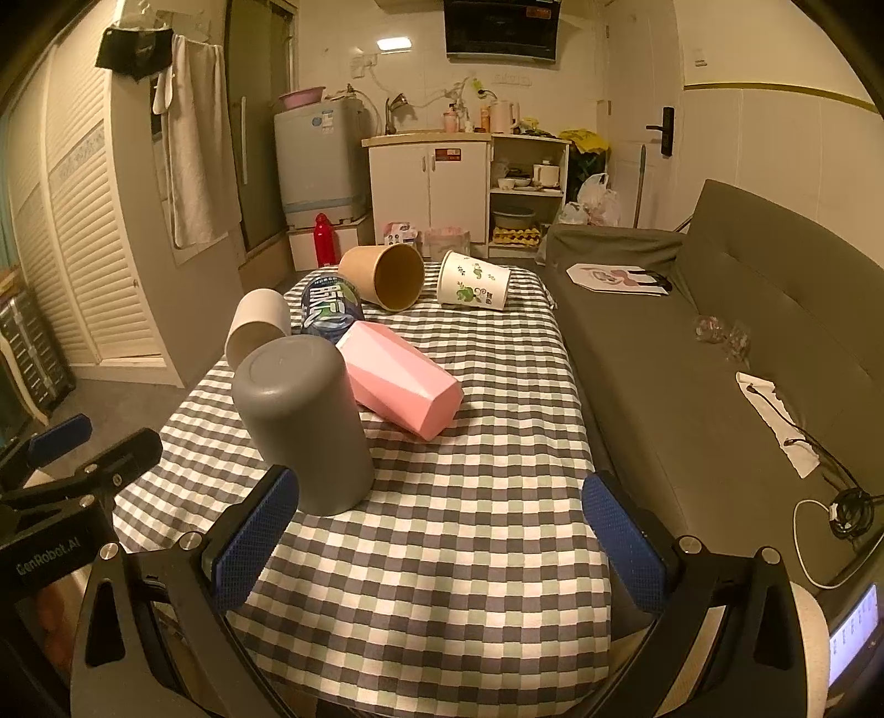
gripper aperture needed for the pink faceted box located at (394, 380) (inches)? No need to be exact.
I'd say 2 inches.
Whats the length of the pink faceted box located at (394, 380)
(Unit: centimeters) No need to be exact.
close to 11 centimeters
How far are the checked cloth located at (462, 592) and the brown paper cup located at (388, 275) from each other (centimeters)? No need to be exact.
I'd say 39 centimeters.
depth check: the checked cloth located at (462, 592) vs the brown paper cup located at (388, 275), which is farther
My answer is the brown paper cup.
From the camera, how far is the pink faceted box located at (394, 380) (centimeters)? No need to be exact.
Maybe 24 centimeters.
